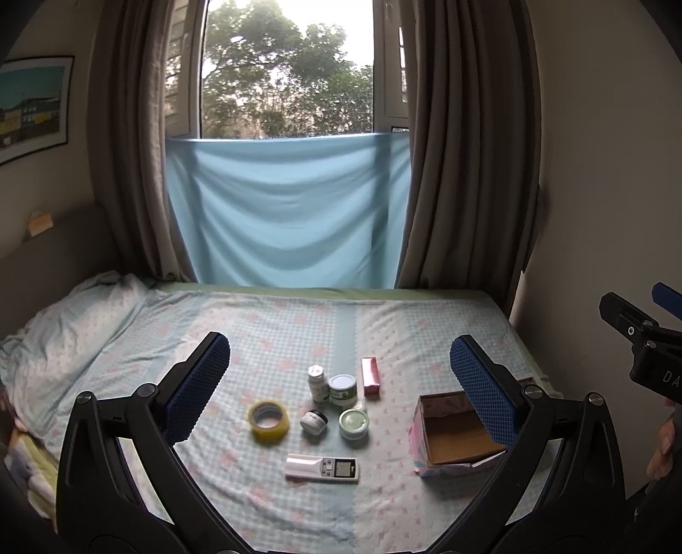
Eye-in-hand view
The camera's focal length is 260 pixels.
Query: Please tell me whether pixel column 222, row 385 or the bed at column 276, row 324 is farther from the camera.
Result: The bed at column 276, row 324.
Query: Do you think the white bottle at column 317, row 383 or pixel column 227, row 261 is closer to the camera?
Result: The white bottle at column 317, row 383.
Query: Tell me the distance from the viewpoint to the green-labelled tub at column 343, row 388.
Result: About 58.0 centimeters.
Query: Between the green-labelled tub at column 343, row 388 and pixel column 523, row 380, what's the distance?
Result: About 46.7 centimeters.
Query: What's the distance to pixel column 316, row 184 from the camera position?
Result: About 113.0 centimeters.
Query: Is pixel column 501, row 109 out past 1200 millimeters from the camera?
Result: No.
